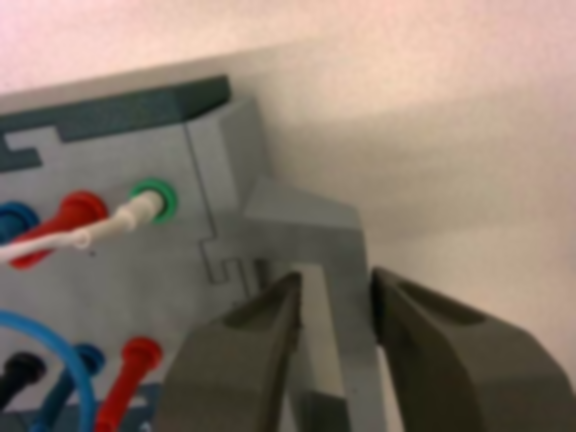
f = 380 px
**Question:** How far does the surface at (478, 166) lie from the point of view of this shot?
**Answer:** About 0.196 m.

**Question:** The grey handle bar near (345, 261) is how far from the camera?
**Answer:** About 0.118 m.

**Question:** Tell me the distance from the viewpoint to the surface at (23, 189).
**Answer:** About 0.121 m.

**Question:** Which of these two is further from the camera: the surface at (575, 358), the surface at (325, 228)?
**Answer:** The surface at (575, 358).

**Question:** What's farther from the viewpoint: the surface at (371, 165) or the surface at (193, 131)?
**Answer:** The surface at (371, 165).

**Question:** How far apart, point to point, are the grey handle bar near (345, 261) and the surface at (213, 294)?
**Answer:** About 0.046 m.

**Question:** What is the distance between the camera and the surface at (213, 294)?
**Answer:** About 0.130 m.

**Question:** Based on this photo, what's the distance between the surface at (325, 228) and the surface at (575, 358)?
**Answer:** About 0.237 m.

